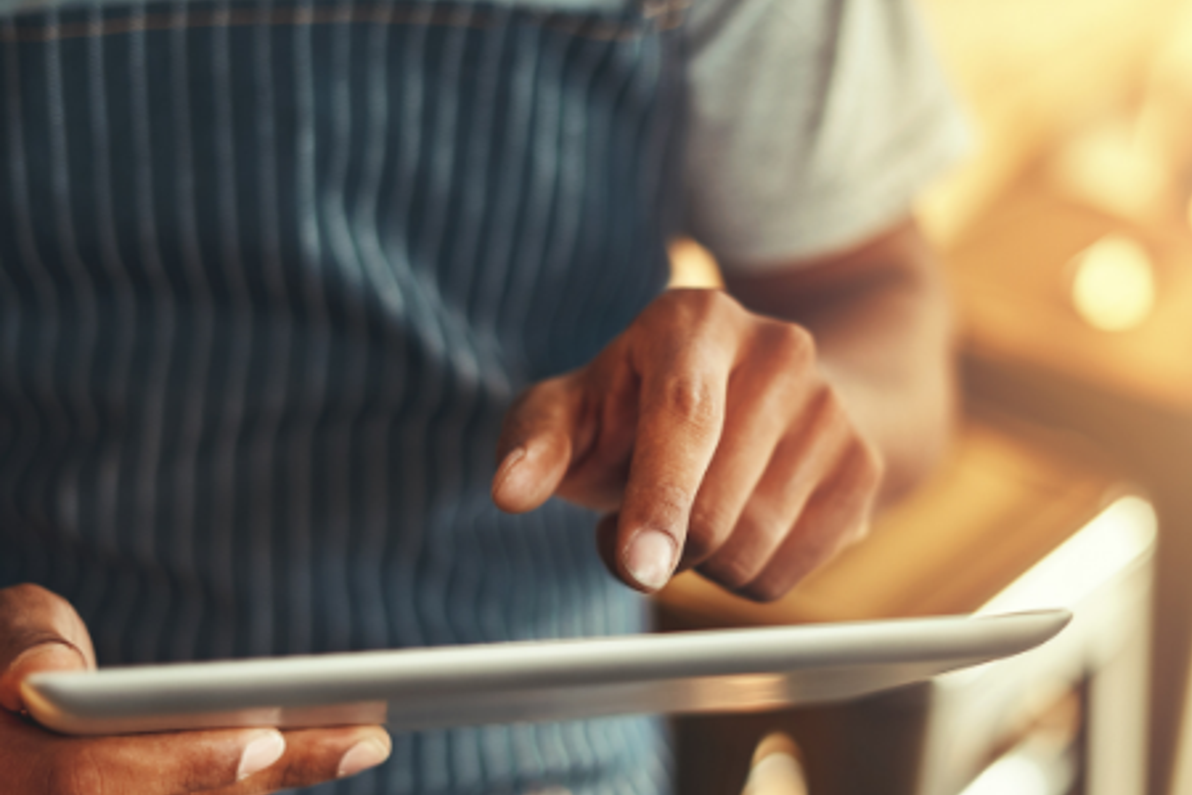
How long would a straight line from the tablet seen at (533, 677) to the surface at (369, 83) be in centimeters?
26.7 centimetres

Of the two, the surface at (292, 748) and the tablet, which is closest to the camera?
The tablet

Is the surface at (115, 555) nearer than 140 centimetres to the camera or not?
Yes

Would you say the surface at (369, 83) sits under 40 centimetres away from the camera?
No

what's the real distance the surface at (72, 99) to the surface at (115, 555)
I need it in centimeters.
14.8 centimetres

